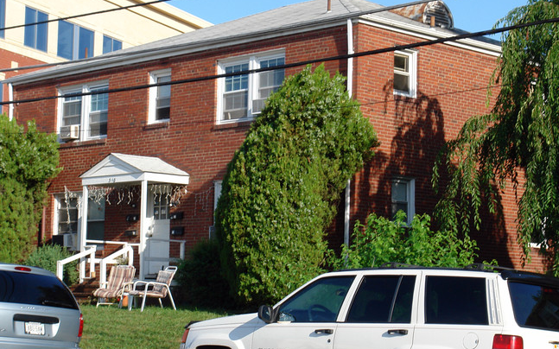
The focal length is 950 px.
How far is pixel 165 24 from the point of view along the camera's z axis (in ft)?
175

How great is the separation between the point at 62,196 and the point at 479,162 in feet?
41.8

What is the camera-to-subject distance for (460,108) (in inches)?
878

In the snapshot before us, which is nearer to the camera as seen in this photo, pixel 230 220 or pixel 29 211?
pixel 230 220

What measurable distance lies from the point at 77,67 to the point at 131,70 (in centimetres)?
203

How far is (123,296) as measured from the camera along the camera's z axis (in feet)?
70.2

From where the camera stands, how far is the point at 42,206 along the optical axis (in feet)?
85.7

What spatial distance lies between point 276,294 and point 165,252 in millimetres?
5424

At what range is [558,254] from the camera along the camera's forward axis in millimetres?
15652

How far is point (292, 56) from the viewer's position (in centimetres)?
2154

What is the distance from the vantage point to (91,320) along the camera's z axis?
18550mm

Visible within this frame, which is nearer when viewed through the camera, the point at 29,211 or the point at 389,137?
the point at 389,137

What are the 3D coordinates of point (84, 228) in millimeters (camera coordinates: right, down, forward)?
(-4860, 1344, 23804)

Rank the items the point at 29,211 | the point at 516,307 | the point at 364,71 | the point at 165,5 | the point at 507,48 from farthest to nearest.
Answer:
the point at 165,5 > the point at 29,211 > the point at 364,71 > the point at 507,48 > the point at 516,307

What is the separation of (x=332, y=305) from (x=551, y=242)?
757 cm

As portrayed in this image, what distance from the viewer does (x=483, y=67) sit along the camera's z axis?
75.2ft

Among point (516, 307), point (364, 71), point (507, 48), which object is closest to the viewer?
point (516, 307)

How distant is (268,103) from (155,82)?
6.29 metres

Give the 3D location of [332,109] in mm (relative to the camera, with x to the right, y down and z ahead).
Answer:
(1056, -1306, 19058)

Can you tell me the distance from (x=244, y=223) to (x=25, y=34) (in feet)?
98.1

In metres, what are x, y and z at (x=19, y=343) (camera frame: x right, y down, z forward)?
(-3.33, 2.17, 12.28)

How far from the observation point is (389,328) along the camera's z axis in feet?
29.7

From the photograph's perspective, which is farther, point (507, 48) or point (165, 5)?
point (165, 5)
